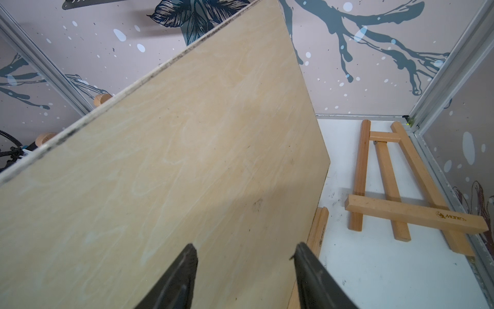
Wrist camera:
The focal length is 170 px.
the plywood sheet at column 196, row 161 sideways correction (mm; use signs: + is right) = -39
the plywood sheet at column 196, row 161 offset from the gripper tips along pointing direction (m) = 0.055
